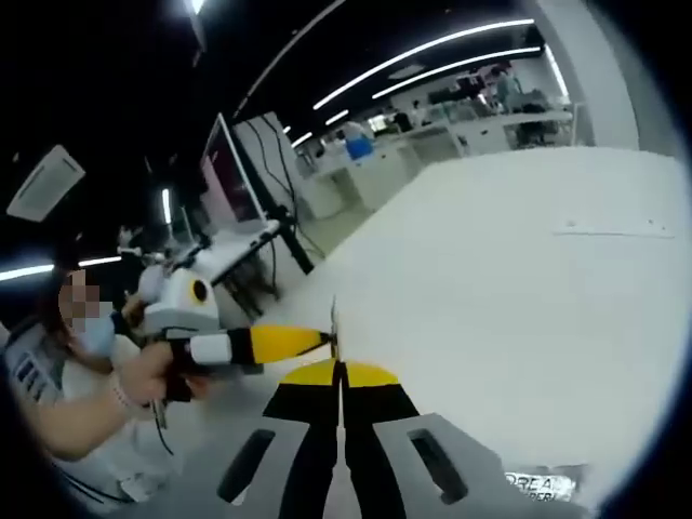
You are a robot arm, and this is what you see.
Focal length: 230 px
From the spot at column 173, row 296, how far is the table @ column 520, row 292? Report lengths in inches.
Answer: roughly 14.0 in
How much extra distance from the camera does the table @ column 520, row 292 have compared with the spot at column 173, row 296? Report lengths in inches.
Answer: roughly 1.2 in
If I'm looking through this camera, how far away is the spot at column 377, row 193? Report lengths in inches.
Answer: roughly 105.4 in
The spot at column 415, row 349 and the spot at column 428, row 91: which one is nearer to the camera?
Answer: the spot at column 415, row 349
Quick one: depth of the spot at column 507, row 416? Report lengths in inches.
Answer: roughly 4.3 in
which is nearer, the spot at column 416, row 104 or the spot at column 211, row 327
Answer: the spot at column 211, row 327
